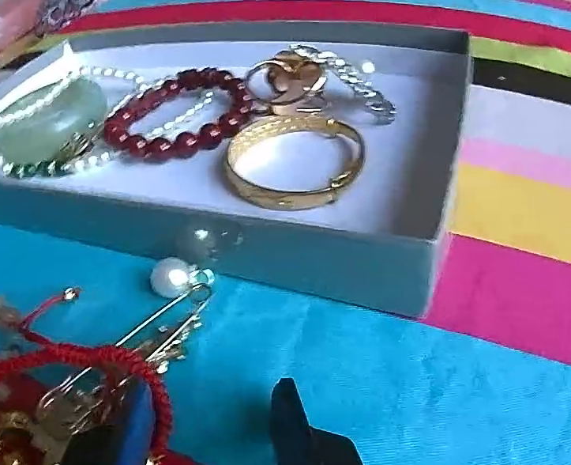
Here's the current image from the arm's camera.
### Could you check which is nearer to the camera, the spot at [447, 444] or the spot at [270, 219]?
spot at [447, 444]

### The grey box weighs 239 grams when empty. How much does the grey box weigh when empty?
The grey box weighs 239 grams when empty.

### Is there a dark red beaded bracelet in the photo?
Yes, there is.

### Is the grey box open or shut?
The grey box is open.

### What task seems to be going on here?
Jewellery seems to be being sorted or put into a box.

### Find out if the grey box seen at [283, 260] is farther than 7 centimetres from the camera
Yes

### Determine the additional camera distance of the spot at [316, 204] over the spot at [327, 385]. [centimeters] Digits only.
5.1

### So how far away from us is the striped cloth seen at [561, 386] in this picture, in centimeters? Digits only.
11.9

